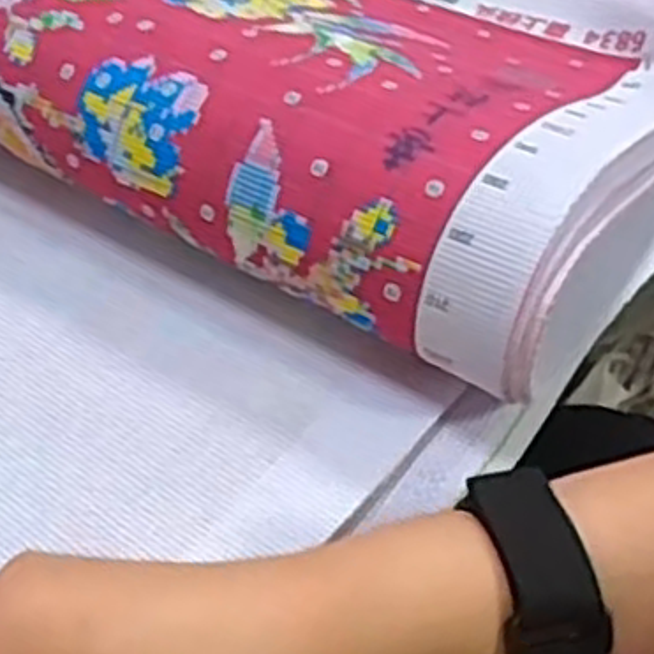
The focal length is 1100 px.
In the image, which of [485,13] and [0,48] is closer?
[0,48]

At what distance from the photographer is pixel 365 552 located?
0.294 metres

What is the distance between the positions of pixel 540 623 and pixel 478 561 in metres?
0.022

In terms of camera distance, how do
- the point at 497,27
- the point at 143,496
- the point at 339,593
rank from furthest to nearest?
1. the point at 497,27
2. the point at 143,496
3. the point at 339,593

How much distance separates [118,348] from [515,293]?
157mm

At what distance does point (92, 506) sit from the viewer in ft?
1.236

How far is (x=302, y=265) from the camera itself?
39.1cm

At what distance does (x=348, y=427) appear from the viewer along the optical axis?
393 mm

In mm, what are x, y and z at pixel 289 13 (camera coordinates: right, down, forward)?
(-16, -138, 483)

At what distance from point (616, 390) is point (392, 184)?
3.231 ft

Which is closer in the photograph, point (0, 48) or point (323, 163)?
point (323, 163)

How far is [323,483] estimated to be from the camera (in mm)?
381

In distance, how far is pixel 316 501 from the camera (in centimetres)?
37.6

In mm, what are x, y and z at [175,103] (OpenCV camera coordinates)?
(-57, -84, 411)

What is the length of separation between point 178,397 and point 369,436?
0.072 metres

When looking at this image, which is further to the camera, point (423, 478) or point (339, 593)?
point (423, 478)

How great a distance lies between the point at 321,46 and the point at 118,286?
0.415 ft

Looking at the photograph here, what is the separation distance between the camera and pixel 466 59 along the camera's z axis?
473 millimetres

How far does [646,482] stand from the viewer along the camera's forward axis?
1.023ft

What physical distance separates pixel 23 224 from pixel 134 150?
81 mm

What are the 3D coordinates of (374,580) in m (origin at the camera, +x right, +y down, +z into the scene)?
(0.012, 0.065, 0.284)

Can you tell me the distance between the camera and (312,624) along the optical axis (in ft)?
0.897

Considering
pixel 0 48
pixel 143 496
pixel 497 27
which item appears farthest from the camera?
pixel 497 27
